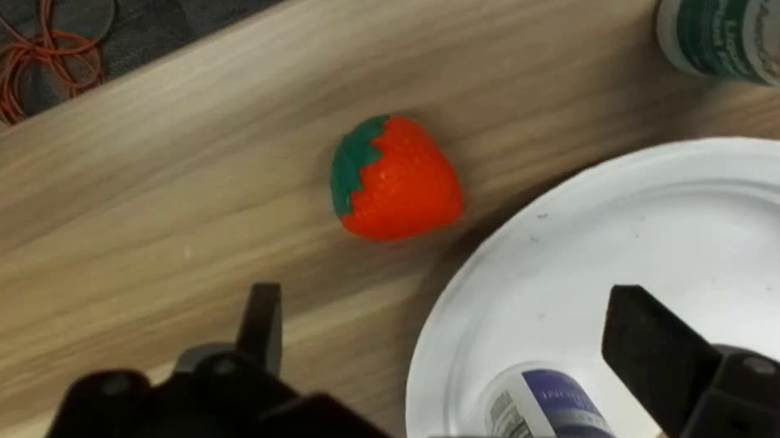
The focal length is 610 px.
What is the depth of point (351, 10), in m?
0.226
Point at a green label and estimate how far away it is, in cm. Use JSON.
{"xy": [722, 24], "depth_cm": 18.7}
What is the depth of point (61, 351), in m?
0.271
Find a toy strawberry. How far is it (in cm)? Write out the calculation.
Position in the image: (403, 182)
Edges: (371, 118), (410, 237)
Size in the image = √((410 - 371)² + (237 - 118)²) = 125 px
True size ≈ 4.4 cm
Depth = focal length · true size / size in the image = 610 · 4.4 / 125 = 21.5 cm
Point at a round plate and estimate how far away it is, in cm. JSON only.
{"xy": [528, 267], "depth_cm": 24.5}
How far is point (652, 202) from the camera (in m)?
0.236
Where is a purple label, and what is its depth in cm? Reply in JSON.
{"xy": [547, 403], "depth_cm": 23.8}
